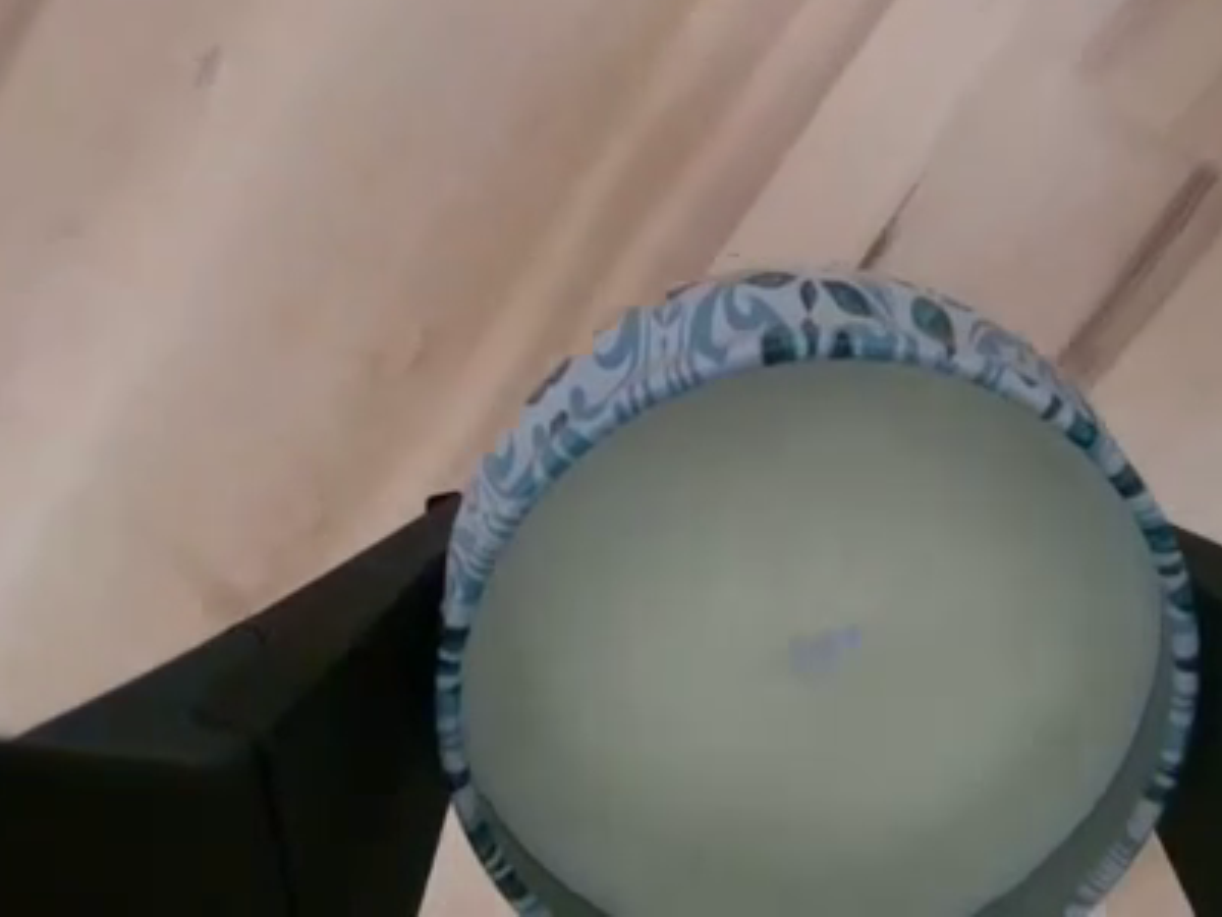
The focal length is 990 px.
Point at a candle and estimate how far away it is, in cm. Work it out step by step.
Location: (814, 625)
Opposite edges: (447, 594), (1189, 594)
Apparent size = 1189 − 447 = 742 px
True size ≈ 6.0 cm
Depth = focal length × true size / apparent size = 990 × 6.0 / 742 = 8.0 cm
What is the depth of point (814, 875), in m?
0.094
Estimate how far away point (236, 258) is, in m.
0.164
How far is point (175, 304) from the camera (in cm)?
16.5
